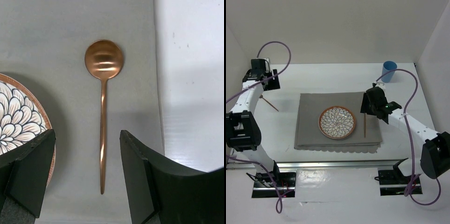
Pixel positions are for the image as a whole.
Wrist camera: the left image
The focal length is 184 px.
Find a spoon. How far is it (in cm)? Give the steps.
Position in the image: (102, 117)
Edges: (104, 39), (104, 191)
Apparent span = 191 - 39 = 152 px
Real span ≈ 20.9 cm
Depth = focal length × real span / apparent span = 184 × 20.9 / 152 = 25.3 cm
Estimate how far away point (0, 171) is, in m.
0.068
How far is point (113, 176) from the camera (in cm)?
26.3
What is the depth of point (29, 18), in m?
0.258
